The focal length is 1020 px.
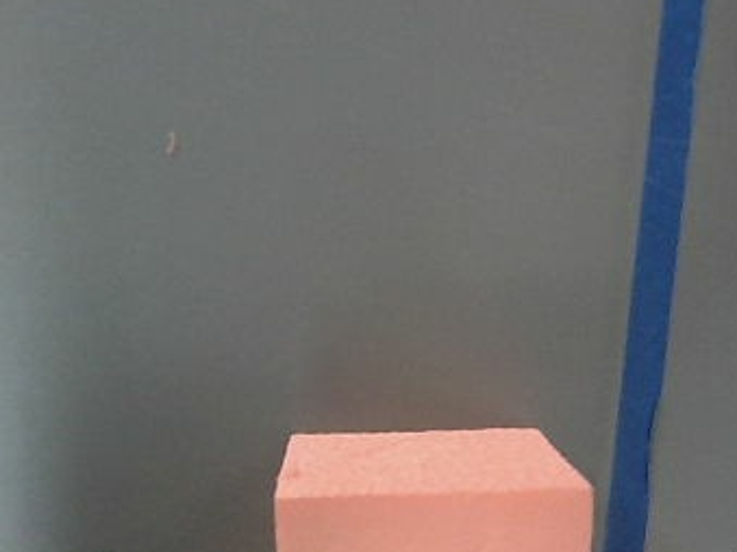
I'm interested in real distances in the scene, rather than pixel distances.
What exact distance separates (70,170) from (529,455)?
12.4cm

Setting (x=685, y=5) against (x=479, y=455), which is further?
(x=685, y=5)

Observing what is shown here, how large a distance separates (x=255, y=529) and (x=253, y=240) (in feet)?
0.229

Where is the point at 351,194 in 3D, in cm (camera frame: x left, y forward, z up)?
(0.4, 24.1, 1.9)

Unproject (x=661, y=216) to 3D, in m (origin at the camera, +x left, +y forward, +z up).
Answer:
(-0.069, 0.243, 0.014)

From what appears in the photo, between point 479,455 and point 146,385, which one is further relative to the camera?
point 146,385

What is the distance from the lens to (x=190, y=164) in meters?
0.241

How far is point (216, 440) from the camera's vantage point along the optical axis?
24.2 centimetres

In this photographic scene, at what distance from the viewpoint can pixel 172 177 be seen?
241 mm

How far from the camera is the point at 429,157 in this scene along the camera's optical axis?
0.242 m

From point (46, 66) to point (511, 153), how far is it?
11.1 centimetres

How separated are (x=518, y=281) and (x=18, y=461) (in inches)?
5.02

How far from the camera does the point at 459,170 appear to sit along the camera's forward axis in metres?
0.242

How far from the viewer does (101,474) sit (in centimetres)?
24.2

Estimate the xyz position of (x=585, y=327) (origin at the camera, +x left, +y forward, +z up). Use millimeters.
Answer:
(-52, 243, -12)

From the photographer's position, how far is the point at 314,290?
24.2 cm

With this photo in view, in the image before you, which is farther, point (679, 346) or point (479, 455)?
point (679, 346)

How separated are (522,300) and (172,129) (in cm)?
9.2

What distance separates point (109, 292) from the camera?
24.1 centimetres

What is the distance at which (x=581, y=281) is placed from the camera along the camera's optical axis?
0.243m

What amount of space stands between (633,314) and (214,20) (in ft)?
0.395
